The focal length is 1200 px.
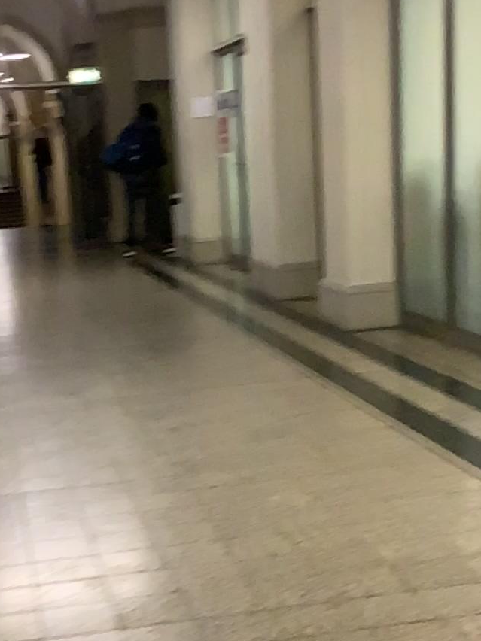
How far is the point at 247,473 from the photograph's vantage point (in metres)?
4.43

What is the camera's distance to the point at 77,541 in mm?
3749

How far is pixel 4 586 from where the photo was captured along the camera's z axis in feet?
11.1

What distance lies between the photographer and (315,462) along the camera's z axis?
14.9 feet

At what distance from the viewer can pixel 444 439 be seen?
15.5ft
